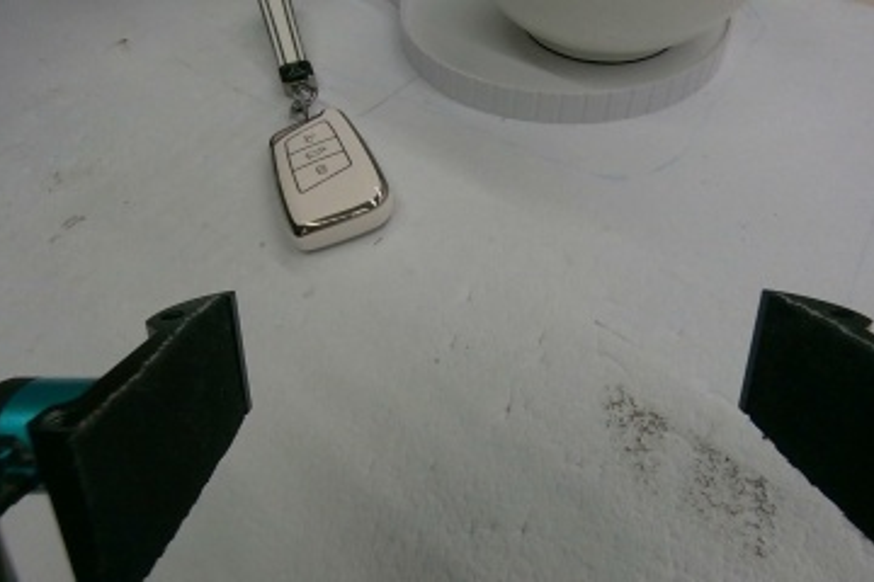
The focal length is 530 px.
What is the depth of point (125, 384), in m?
0.065
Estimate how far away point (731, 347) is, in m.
0.164
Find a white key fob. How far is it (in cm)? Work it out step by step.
Position in the image: (336, 195)
Edges: (282, 194), (373, 160)
Apparent span = sqrt((373 - 282)^2 + (194 - 160)^2) = 97 px
Real span: about 3.6 cm
Depth = focal length * real span / apparent span = 530 * 3.6 / 97 = 19.7 cm
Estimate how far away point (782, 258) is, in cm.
18.4
